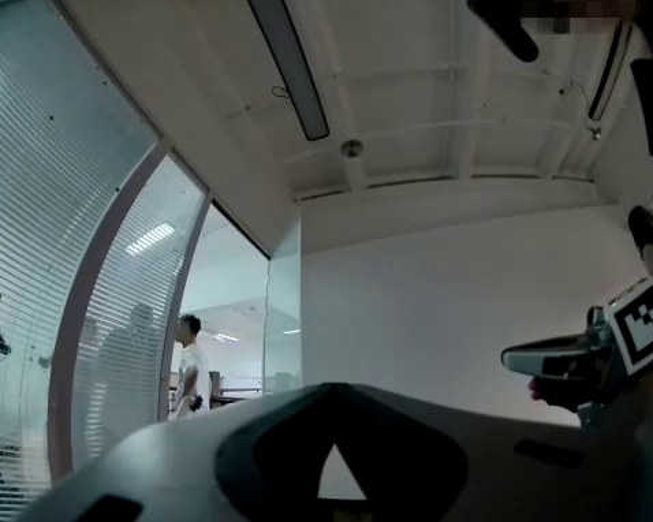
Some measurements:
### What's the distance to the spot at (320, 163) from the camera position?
2.18 m

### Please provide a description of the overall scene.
The photograph shows a white-walled office interior from a low, tilted viewpoint, with light fixtures on the ceiling and a glass partition with blinds on the left. A person in a white shirt is visible through an opening beside the partition. Dark gripper parts appear at the bottom, and a device with a black-and-white square marker is on the right.

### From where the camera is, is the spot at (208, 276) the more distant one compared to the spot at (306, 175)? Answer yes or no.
no

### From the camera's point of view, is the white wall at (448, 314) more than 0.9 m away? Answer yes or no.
yes

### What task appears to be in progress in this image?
No specific task can be clearly determined, although a hand-held device bearing a black-and-white marker is being held at the right.

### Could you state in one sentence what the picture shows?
The picture shows an upward-tilted view of a white room with a glass partition, a person in the background, and a device carrying a patterned marker at the right.

